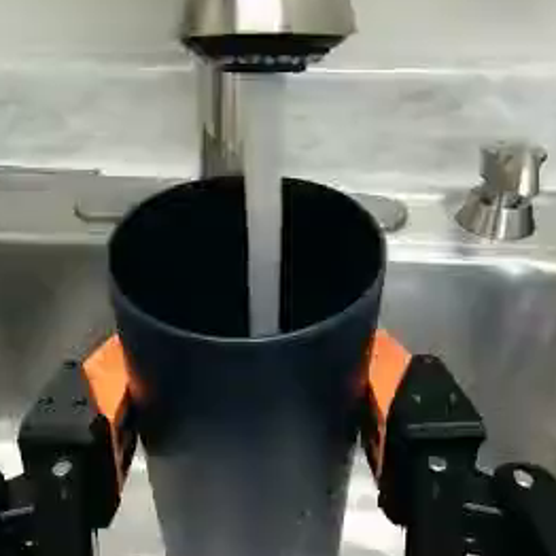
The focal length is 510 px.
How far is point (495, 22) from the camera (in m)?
0.408
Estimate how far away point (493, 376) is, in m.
0.372
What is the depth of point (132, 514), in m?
0.414
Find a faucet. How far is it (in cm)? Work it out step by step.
Location: (495, 211)
Edge pixels: (491, 239), (509, 141)
Size in pixels = √((509 - 491)² + (239 - 141)²) = 100 px
Real size ≈ 7.0 cm
Depth = focal length × real size / size in pixels = 510 × 7.0 / 100 = 35.7 cm
